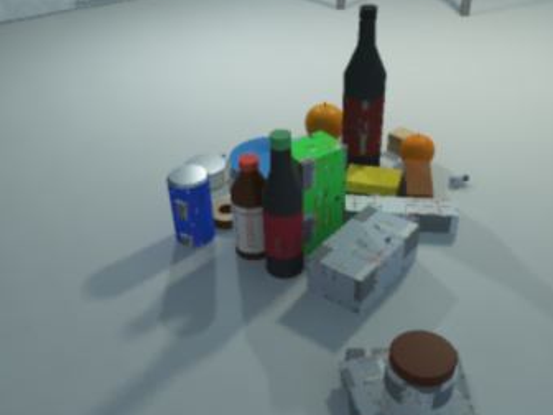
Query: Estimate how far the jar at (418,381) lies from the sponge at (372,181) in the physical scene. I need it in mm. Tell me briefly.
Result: Just about 535 millimeters.
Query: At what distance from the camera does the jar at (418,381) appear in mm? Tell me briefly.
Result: Approximately 635 millimeters.
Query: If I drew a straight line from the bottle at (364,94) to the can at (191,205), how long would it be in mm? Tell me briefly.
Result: Close to 367 millimeters.
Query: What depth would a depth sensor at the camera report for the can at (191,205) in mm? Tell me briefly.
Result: Depth: 976 millimeters.
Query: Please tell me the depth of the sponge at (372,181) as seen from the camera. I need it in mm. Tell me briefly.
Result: Depth: 1121 millimeters.
